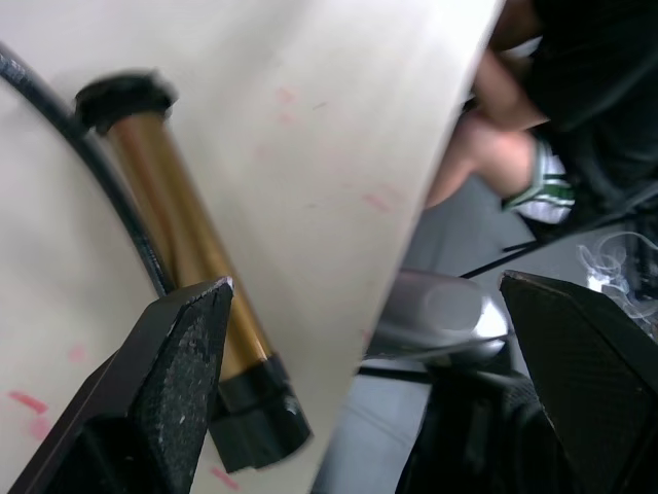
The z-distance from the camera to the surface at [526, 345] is 0.093 m.
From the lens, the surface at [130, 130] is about 0.185 m away.
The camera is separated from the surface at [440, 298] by 0.415 m.
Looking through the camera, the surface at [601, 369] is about 0.067 m away.
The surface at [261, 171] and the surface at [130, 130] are 0.078 m apart.
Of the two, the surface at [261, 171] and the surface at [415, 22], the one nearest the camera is the surface at [261, 171].
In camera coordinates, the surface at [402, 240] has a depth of 0.287 m.
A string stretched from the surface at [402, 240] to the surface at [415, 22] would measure 0.235 m.
